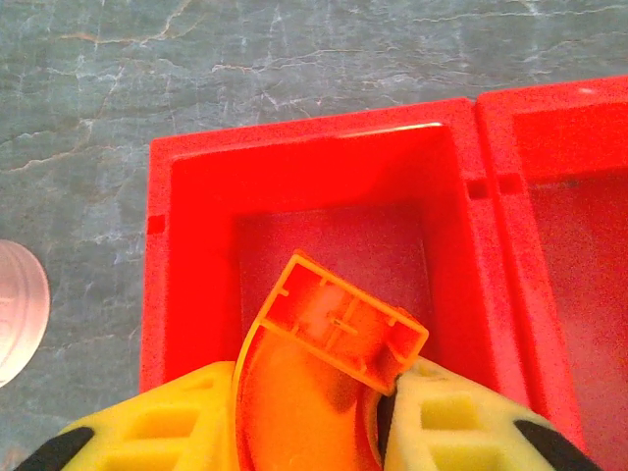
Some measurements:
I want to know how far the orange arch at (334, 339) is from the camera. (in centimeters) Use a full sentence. From the viewpoint of this photo, the orange arch at (334, 339) is 8cm away.
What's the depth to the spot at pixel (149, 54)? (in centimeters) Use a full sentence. The estimated depth of the spot at pixel (149, 54) from the camera is 26cm.
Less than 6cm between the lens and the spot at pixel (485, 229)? No.
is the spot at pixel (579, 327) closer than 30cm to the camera Yes.
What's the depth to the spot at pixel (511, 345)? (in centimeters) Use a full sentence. From the lens, the spot at pixel (511, 345) is about 11cm away.
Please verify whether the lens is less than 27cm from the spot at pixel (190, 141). Yes.
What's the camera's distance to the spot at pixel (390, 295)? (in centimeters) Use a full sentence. The spot at pixel (390, 295) has a depth from the camera of 19cm.
